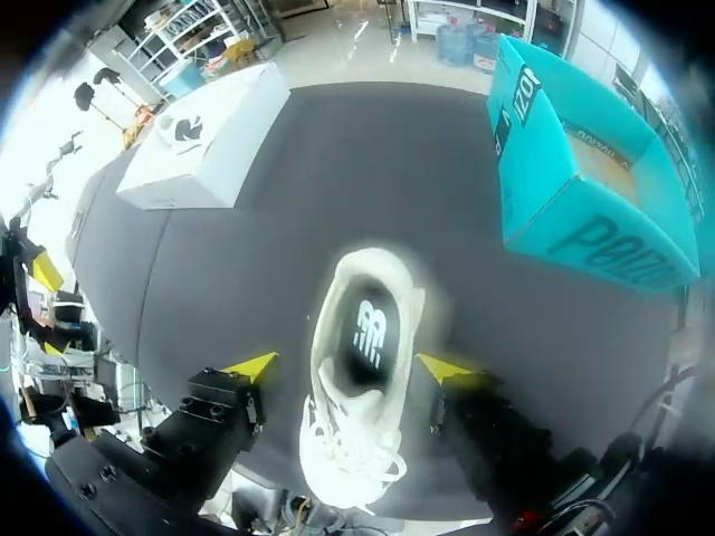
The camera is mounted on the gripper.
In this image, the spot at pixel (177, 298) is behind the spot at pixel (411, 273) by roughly 6.9 centimeters.
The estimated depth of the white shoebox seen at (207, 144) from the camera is 25.7 centimeters.
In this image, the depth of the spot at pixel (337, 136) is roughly 32.4 centimeters.
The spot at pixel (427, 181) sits 27.7 centimeters from the camera.
